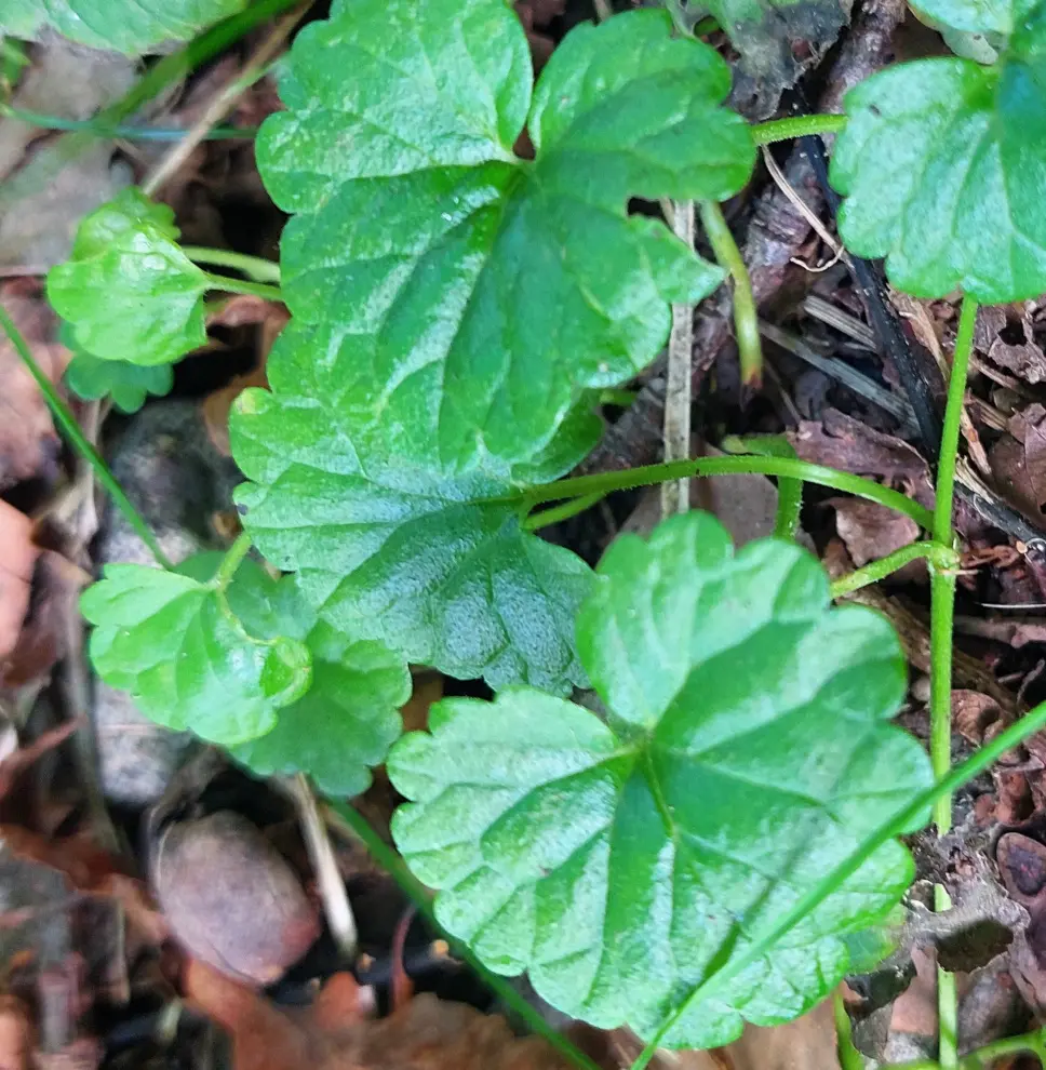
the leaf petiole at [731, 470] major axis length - 2.3 centimeters
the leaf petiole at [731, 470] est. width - 0.1 centimeters
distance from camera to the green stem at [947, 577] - 8.7 centimeters
